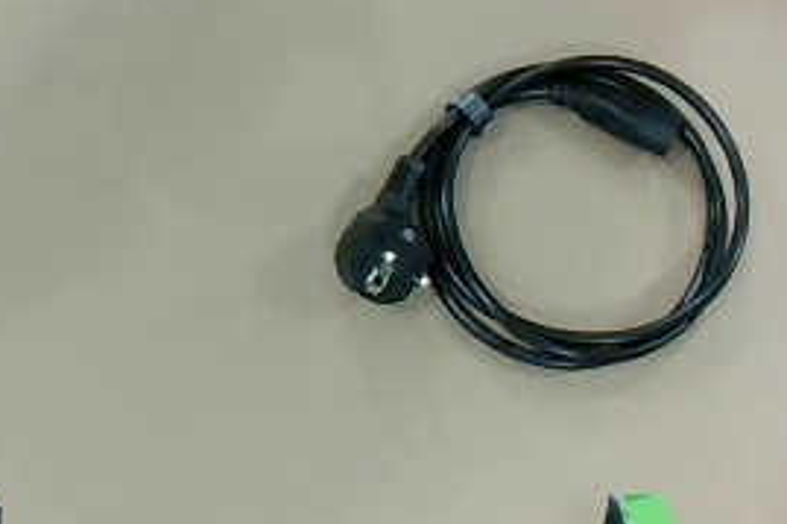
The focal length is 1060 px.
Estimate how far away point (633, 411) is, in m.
0.450
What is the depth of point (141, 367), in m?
0.461
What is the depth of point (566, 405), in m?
0.452
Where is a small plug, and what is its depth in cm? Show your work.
Location: (384, 256)
Endpoints: (344, 236), (420, 229)
Apparent size = √((420 - 344)² + (236 - 229)²) = 76 px
Physical size ≈ 3.2 cm
Depth = focal length × physical size / apparent size = 1060 × 3.2 / 76 = 44.6 cm
